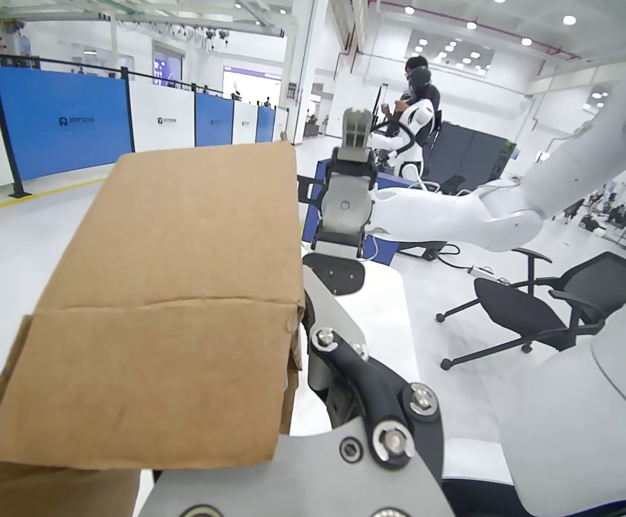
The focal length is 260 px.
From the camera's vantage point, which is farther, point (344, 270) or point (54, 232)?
point (54, 232)

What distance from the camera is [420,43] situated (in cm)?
629.9

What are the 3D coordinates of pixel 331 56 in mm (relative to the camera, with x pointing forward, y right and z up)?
(6768, 497, 5271)

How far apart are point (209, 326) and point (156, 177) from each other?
67 millimetres

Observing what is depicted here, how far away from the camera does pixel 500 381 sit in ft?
4.652

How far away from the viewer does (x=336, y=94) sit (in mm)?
7046

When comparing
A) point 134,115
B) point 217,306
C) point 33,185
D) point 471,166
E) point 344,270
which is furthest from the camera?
point 471,166

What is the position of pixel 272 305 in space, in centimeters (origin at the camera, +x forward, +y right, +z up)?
(6.5, -1.0, -1.2)

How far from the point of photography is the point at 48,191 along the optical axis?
216.6 centimetres

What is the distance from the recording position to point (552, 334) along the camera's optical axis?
1.157 meters

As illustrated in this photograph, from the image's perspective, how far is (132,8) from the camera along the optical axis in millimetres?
4432

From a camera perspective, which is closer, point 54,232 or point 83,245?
point 83,245

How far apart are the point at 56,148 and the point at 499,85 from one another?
27.981 feet

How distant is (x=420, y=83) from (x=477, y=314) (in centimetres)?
191.5

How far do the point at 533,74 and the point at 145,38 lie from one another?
8561mm

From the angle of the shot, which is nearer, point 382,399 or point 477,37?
point 382,399

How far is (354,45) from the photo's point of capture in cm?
666.1

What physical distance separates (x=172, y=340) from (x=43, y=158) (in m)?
3.390

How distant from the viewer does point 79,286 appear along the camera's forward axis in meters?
0.064

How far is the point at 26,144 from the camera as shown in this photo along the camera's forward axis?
6.418 feet

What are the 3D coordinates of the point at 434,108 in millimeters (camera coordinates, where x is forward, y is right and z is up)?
(2262, 1040, 1281)

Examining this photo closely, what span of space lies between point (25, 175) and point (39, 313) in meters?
3.286

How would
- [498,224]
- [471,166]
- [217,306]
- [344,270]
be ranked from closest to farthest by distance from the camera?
[217,306] → [344,270] → [498,224] → [471,166]
